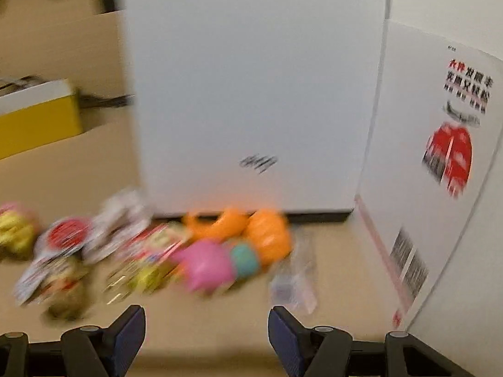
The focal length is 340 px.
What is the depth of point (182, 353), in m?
0.233
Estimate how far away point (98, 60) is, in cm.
59.5
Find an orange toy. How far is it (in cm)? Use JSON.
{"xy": [266, 231], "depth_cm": 28.2}
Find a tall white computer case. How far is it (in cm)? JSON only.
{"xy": [253, 28], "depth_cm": 21.8}
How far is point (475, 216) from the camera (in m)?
0.138
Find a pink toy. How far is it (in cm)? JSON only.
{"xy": [205, 262], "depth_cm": 25.8}
